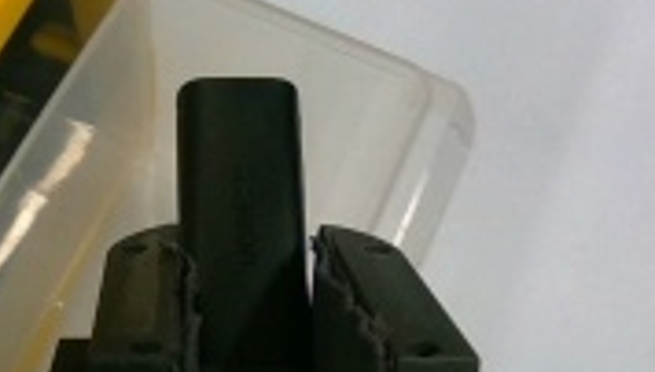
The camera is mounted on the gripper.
viewer distance to point 362,340: 8.3cm
the small black block at 241,285 compared to point 469,46, nearer: The small black block at 241,285
farther from camera (point 292,20 vs point 428,16): Point 428,16
